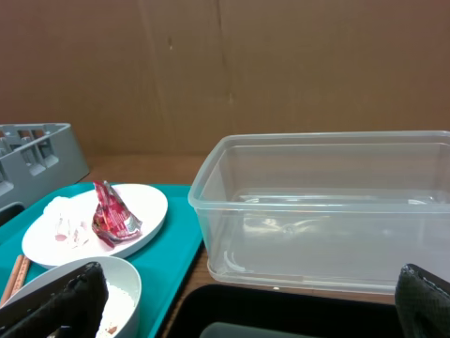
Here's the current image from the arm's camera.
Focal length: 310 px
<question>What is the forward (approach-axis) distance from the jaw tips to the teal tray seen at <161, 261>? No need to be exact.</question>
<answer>About 8 inches.</answer>
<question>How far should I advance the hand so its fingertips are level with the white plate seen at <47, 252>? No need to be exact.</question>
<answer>About 9 inches.</answer>
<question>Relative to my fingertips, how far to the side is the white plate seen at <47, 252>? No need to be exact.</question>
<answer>10 inches left.</answer>
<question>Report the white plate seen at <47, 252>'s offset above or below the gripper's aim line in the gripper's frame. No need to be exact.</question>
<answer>7 inches down.</answer>
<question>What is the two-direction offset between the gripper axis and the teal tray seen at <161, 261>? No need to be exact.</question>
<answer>4 inches left / 7 inches down.</answer>
